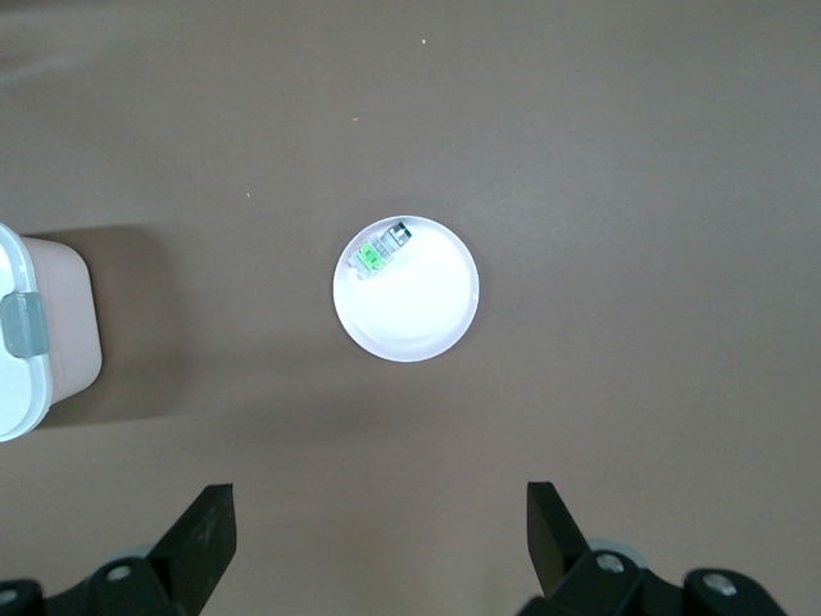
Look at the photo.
In reality, the white plate is 7 inches wide.
Measured from the camera, the white plate is 25 inches away.
